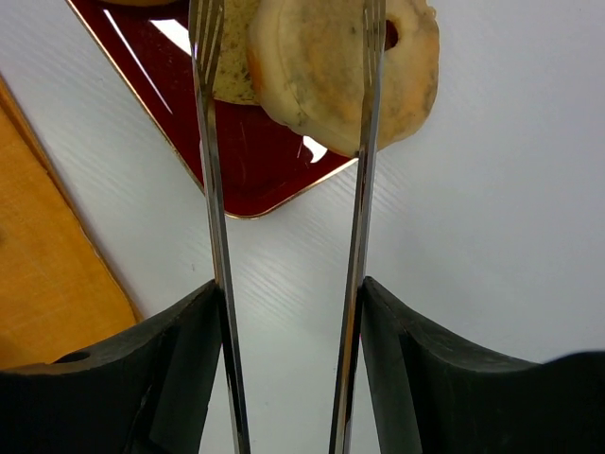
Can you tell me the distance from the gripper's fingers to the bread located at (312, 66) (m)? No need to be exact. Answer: 0.10 meters.
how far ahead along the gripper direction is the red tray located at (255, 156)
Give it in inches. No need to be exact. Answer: 5 inches.
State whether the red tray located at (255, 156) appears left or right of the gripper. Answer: Left.
